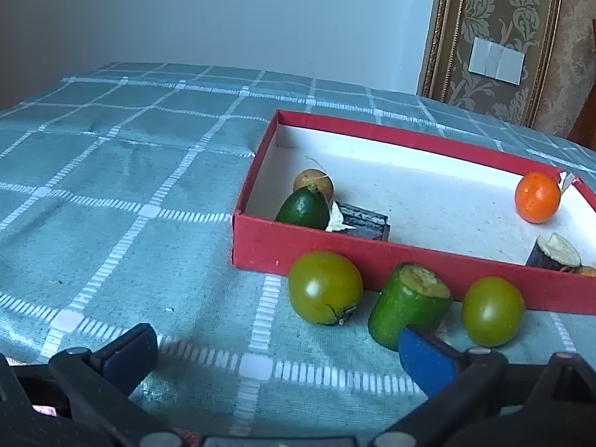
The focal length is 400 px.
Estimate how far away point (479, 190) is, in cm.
32.8
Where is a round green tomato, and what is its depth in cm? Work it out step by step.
Position in the image: (324, 284)
Edges: (288, 287), (362, 287)
Size in the image = 362 − 288 = 74 px
Real size ≈ 3.3 cm
Distance = focal length × real size ÷ size in the image = 400 × 3.3 ÷ 74 = 17.8 cm
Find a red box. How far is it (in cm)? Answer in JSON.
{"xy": [455, 183], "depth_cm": 33.2}
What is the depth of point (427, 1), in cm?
72.9
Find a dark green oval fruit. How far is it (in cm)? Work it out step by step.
Position in the image: (306, 207)
Edges: (284, 201), (328, 209)
Size in the image = √((328 − 284)² + (209 − 201)²) = 45 px
Real size ≈ 2.4 cm
Distance = focal length × real size ÷ size in the image = 400 × 2.4 ÷ 45 = 21.3 cm
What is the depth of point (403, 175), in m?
0.330
